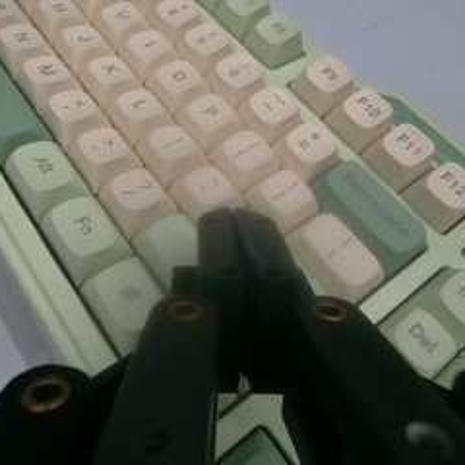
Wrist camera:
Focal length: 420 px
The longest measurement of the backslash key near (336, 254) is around 0.026 meters.
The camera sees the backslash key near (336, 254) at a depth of 0.119 meters.
